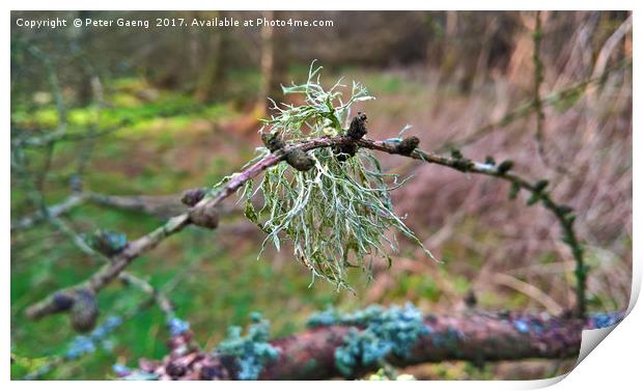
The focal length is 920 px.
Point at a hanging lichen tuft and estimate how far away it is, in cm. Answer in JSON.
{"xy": [326, 186], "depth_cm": 27.9}
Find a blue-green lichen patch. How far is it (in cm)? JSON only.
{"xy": [373, 334], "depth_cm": 38.4}
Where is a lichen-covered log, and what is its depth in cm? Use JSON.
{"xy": [423, 350], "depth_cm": 38.9}
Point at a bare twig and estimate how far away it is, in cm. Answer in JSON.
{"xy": [313, 144], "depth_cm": 26.7}
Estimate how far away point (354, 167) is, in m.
0.283
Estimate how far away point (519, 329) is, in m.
0.396
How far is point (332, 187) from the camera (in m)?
0.276
